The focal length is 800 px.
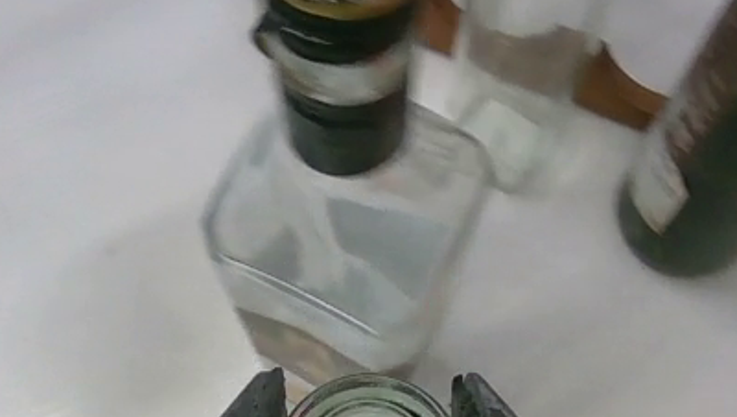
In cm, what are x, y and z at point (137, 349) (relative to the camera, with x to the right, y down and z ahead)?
(-11.5, 7.0, 39.3)

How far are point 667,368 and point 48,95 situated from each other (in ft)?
1.205

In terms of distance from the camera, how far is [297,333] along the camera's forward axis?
0.225 meters

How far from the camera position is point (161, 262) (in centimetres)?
41.4

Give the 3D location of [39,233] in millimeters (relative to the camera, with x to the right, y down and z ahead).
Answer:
(-173, 14, 423)

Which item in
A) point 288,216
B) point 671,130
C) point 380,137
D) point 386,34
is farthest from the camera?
point 671,130

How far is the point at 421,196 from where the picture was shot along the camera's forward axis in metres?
0.200

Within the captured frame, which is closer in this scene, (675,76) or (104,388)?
(104,388)

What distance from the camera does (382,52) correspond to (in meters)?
0.145

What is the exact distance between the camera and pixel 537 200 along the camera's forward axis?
431 mm

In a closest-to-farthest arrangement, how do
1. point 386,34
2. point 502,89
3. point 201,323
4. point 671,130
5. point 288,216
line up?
point 386,34 → point 288,216 → point 671,130 → point 502,89 → point 201,323

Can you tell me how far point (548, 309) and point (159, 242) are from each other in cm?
20.5

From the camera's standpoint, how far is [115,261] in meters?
0.415

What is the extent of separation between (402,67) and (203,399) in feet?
0.887

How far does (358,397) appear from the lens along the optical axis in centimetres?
13.3

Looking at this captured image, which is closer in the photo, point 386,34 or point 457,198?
point 386,34

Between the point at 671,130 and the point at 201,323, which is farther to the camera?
the point at 201,323

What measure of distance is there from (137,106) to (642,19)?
0.985ft

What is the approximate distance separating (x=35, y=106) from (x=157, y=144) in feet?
0.248

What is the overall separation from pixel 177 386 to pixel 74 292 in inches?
2.98

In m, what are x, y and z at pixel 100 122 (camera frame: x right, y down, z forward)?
(-0.149, -0.047, 0.454)

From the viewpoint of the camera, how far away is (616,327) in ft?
1.304

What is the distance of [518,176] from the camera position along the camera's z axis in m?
0.436
